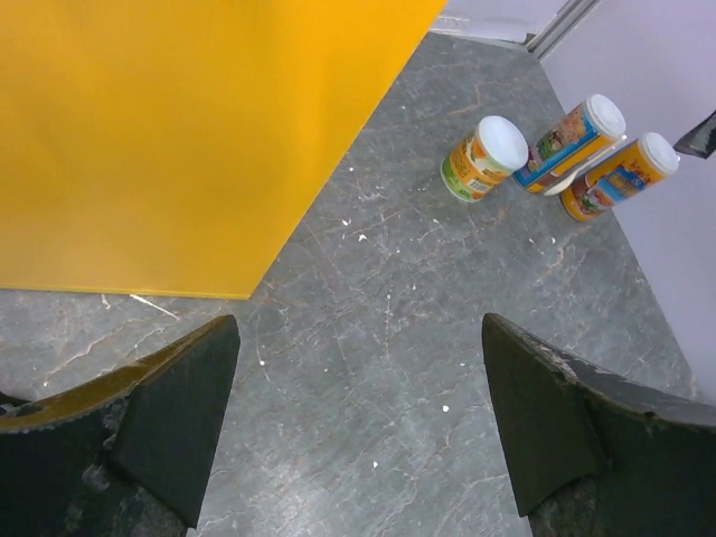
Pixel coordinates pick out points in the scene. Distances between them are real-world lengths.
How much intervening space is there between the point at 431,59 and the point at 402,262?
36.8cm

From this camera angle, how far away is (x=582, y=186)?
0.649 m

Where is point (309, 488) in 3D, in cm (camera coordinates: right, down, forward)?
(-4.7, 18.6, 36.6)

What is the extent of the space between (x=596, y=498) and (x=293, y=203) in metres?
0.209

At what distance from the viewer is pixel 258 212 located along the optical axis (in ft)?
0.845

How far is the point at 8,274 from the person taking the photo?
0.303m

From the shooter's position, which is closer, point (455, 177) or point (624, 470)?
point (624, 470)

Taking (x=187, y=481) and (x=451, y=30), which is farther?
(x=451, y=30)

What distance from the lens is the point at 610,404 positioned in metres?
0.075

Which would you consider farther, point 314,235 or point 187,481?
point 314,235

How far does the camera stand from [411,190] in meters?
0.549

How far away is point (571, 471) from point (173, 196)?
0.719 ft

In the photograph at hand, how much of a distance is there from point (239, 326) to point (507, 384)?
1.019ft

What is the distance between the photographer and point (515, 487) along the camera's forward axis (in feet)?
0.384

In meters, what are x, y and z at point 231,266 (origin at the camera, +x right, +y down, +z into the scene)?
(-0.101, -0.001, 0.330)

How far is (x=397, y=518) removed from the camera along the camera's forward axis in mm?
388

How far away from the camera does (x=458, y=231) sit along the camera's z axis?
557 mm

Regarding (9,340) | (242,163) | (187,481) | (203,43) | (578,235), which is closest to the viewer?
(187,481)

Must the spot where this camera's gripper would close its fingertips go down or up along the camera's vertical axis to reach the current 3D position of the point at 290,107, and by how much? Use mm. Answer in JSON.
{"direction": "up", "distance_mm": 86}

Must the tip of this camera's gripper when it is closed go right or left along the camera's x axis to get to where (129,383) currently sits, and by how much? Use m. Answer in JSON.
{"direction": "left", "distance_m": 0.046}

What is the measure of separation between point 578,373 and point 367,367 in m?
0.349

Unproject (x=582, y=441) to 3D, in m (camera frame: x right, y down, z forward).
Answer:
(0.041, 0.033, 0.081)

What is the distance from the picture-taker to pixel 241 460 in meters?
0.351

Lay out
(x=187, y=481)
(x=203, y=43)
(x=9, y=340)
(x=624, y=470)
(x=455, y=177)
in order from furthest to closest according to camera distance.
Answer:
(x=455, y=177) → (x=9, y=340) → (x=203, y=43) → (x=187, y=481) → (x=624, y=470)

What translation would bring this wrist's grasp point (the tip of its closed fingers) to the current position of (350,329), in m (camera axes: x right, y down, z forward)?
(-0.012, 0.043, 0.290)

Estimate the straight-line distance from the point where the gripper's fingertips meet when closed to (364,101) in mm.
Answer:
94

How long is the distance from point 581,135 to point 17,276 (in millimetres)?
607
